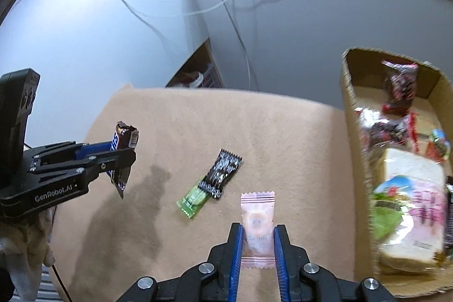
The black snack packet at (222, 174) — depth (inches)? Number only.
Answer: 8.1
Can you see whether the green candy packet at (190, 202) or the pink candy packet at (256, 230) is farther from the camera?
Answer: green candy packet
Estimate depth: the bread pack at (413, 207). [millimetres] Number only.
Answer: 126
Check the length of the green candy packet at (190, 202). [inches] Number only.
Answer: 1.3
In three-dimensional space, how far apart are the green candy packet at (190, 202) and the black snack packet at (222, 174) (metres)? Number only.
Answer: 0.046
